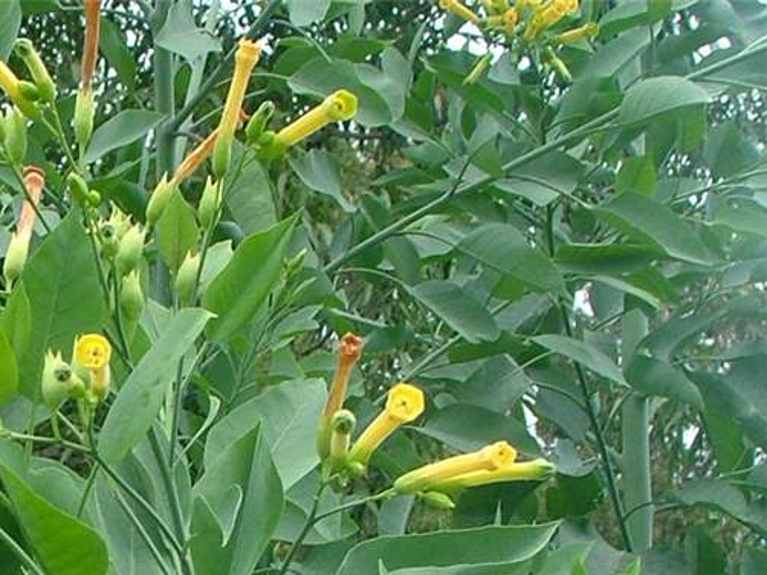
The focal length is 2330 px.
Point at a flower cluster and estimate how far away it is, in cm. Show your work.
Pixel: (388, 422)
Opposite edges: (324, 407), (544, 477)
Size in the image = √((544 - 324)² + (477 - 407)²) = 231 px
True size ≈ 5.2 cm
Distance = focal length × true size / size in the image = 2330 × 5.2 / 231 = 52.5 cm
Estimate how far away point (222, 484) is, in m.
0.533
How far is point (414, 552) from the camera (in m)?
0.507
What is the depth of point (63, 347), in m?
0.509
